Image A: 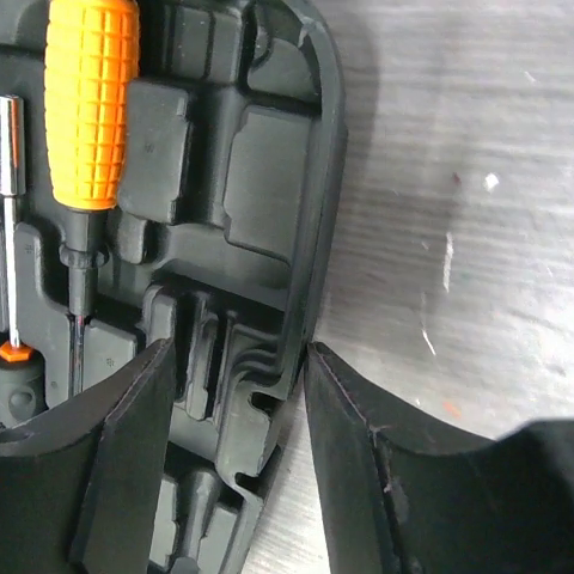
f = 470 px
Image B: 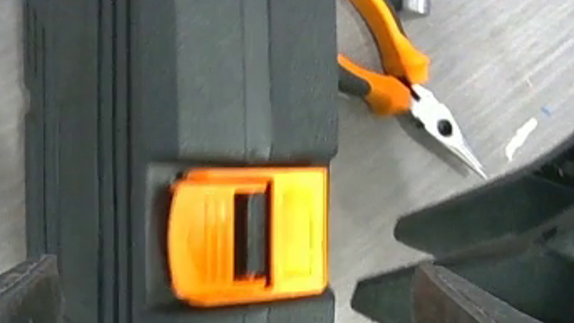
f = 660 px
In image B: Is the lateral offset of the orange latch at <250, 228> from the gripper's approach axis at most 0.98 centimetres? no
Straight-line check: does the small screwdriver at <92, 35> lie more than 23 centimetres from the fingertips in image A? no
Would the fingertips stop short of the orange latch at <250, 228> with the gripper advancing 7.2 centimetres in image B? no
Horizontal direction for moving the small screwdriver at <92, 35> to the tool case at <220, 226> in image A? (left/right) right
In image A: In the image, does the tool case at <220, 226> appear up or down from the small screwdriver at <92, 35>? down
